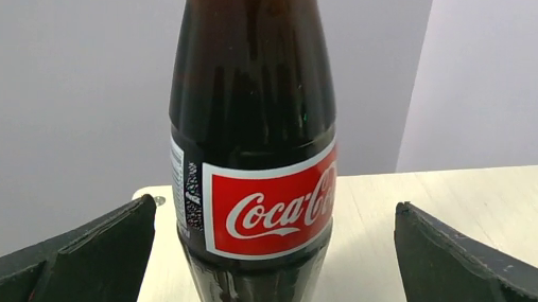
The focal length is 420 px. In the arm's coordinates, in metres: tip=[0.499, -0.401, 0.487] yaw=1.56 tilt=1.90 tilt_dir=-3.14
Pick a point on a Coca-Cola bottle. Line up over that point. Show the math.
Coca-Cola bottle: pixel (253, 94)
Spot straight below the gripper: (273, 209)
Error right in the image ≈ -0.006 m
Error up in the image ≈ -0.013 m (measured parallel to the ground, though from here the point appears above the landing spot)
Image right, in the arm's axes = (cos(yaw), sin(yaw)) = (cos(1.56), sin(1.56)) = (0.011, 1.000)
Image up, in the arm's axes = (-sin(yaw), cos(yaw)) = (-1.000, 0.011)
Move = error right * image right + error up * image up = -0.006 * (0.011, 1.000) + (-0.013) * (-1.000, 0.011) = (0.013, -0.006) m
New position = tip + move = (0.499, -0.401) + (0.013, -0.006) = (0.512, -0.407) m
Distance to move = sqrt(0.013^2 + (-0.006)^2) = 0.014 m
Lined up already (within 0.02 m)? 0.014 < 0.02, so yes
